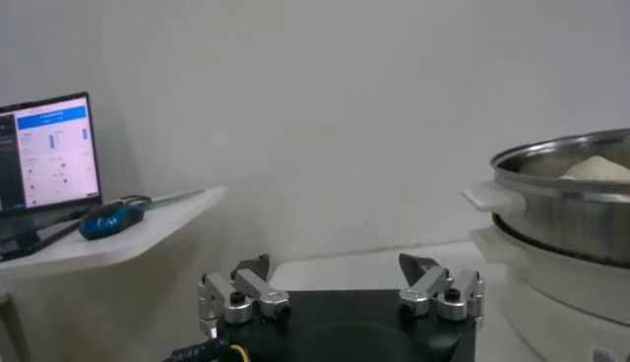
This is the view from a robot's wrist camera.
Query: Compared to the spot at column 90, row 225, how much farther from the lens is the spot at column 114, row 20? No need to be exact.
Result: around 292mm
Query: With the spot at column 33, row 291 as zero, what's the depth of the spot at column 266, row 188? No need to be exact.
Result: around -162mm
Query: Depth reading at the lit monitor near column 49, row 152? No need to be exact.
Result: around 700mm
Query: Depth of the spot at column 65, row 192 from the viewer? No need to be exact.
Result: around 693mm
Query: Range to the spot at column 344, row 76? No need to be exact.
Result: around 664mm
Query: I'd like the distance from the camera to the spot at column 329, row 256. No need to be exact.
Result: around 753mm
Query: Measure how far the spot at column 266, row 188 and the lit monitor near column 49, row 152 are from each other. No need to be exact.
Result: around 478mm
